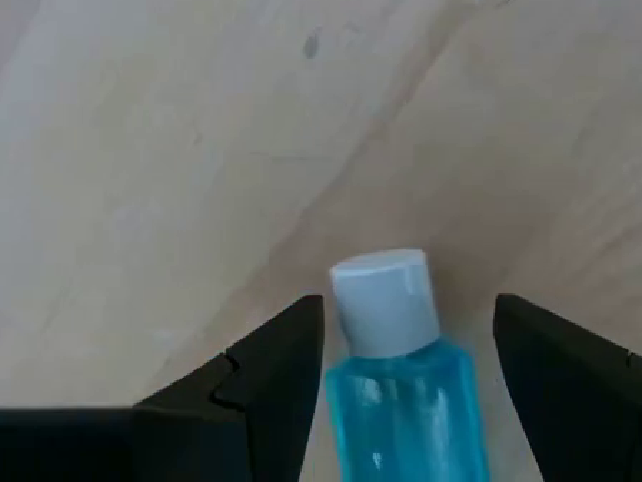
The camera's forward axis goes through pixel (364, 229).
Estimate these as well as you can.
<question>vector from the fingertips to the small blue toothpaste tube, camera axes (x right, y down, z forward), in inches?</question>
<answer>-0.1, 0.8, -0.1</answer>
